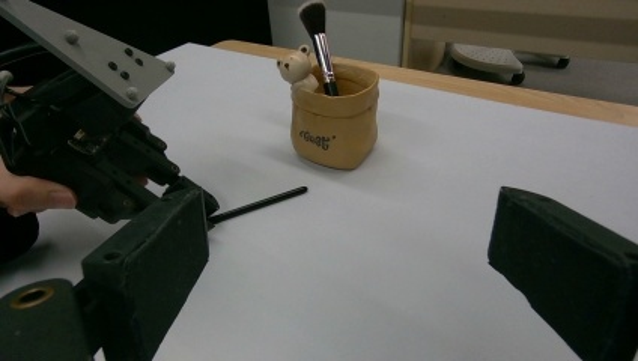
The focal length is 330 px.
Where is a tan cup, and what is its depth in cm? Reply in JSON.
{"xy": [333, 130], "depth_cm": 28.1}
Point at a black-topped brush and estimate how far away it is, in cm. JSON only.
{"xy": [319, 39], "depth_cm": 30.1}
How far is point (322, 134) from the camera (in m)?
0.286
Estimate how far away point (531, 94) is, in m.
0.432
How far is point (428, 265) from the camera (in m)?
0.224
